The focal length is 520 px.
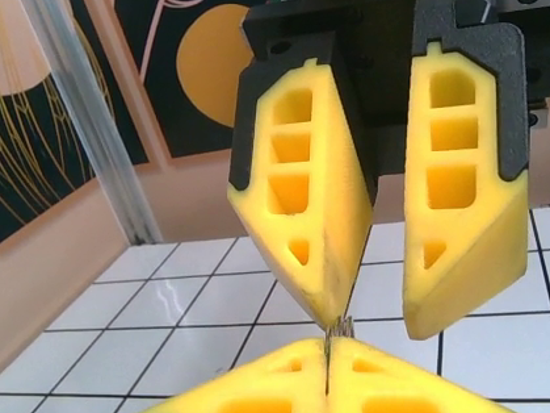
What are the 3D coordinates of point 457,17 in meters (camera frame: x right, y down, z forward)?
(0.046, -0.047, 0.124)

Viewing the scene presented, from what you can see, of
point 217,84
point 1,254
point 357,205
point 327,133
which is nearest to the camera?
point 327,133

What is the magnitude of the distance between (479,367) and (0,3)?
2.455ft

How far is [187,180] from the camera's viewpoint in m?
0.859

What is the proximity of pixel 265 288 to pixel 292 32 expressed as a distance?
1.644 ft

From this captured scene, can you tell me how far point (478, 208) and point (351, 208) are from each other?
4.0 cm

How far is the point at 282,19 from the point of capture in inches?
5.78

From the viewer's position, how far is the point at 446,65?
11.9 centimetres

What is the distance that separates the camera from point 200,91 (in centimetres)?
77.7

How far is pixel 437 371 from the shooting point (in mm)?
434

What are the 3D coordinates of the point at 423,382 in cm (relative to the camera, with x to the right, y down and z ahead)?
(2.1, 2.5, 7.4)

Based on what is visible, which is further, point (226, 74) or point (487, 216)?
point (226, 74)

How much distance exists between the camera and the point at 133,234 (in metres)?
0.918

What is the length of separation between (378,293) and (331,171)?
1.483 feet

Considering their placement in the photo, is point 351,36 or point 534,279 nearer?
point 351,36

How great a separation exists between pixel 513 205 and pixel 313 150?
0.047 metres

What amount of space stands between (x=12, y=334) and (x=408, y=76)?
2.287 ft

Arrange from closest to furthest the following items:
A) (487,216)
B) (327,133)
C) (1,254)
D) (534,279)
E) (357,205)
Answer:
(487,216) → (327,133) → (357,205) → (534,279) → (1,254)

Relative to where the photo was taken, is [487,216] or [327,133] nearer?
[487,216]

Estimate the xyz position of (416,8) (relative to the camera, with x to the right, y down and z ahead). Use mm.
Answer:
(37, -51, 129)

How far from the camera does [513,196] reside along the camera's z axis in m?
0.103

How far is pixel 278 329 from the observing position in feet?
1.808

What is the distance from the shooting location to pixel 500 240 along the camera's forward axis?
0.350 ft
